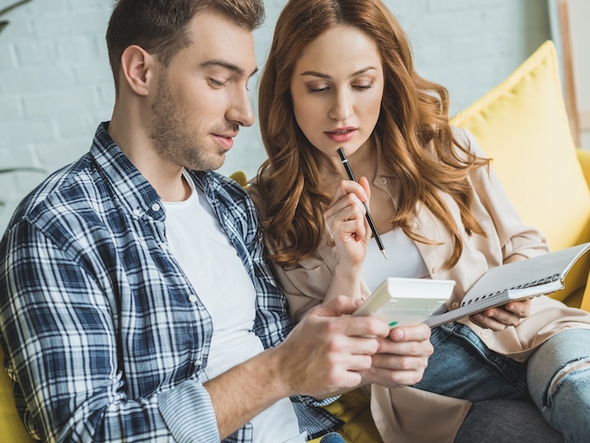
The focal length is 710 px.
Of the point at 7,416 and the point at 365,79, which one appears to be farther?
the point at 365,79

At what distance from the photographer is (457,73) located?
284cm

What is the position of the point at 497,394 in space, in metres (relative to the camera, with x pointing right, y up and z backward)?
(0.41, -0.35, -1.42)

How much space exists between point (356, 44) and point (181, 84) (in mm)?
383

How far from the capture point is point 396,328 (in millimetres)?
1109

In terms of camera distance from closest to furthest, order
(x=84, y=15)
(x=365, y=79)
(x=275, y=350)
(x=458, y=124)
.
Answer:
(x=275, y=350) → (x=365, y=79) → (x=458, y=124) → (x=84, y=15)

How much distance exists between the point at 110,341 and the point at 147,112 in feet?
1.45

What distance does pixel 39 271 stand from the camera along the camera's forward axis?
1.07m

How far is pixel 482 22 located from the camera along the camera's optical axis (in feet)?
9.13

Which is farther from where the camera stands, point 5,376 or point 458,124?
point 458,124

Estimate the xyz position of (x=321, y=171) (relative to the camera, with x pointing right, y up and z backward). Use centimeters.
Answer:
(6, 11, -161)

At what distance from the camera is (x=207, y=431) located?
103cm

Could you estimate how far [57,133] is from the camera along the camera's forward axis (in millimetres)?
2800

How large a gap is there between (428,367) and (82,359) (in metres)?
0.71

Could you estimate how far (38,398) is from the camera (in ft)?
3.37

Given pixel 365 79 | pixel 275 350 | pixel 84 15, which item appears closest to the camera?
pixel 275 350

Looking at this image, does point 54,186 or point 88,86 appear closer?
point 54,186

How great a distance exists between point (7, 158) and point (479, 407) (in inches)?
84.3

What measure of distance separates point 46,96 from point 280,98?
1547 millimetres

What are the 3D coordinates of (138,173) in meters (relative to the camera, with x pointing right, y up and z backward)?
(-0.28, 0.09, -1.28)

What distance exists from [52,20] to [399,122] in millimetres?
1705

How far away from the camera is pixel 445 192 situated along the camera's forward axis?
1.56 m

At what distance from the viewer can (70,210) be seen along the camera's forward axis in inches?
45.5
